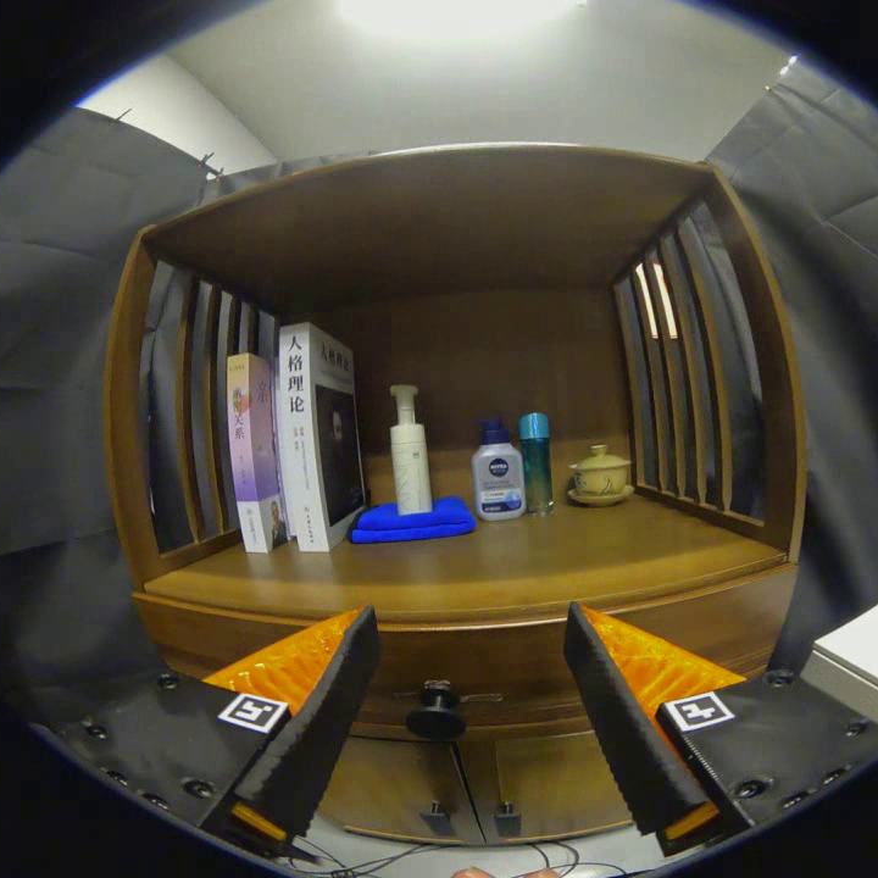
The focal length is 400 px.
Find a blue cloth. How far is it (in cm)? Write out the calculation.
Position in the image: (385, 526)
Endpoints: (355, 527), (471, 513)
Apparent size = √((471 − 355)² + (527 − 513)²) = 117 px
Actual size ≈ 12.8 cm
Depth = focal length × actual size / apparent size = 400 × 12.8 / 117 = 43.8 cm
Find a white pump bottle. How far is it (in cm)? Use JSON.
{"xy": [406, 434], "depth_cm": 47.1}
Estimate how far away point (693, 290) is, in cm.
33.1
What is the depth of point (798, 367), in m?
0.22
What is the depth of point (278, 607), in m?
0.24
